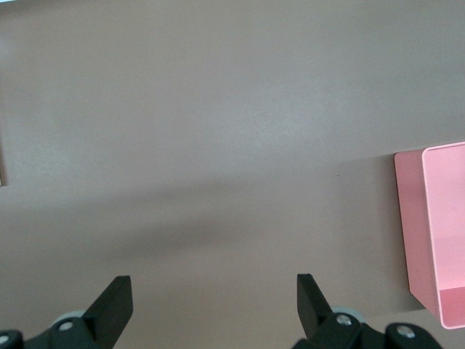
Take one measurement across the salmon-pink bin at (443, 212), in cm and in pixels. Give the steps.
Actual span ≈ 30.5 cm
Edge pixels: (429, 147), (429, 310)
Span in the image = 310 − 147 = 163 px
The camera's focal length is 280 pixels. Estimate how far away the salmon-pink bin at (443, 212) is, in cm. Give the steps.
Depth = focal length × actual span ÷ span in the image = 280 × 30.5 ÷ 163 = 52.4 cm
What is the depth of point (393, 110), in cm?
55.0
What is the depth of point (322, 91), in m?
0.547
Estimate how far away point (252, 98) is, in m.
0.550
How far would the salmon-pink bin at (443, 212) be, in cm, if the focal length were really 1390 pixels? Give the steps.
Depth = focal length × actual span ÷ span in the image = 1390 × 30.5 ÷ 163 = 260.1 cm
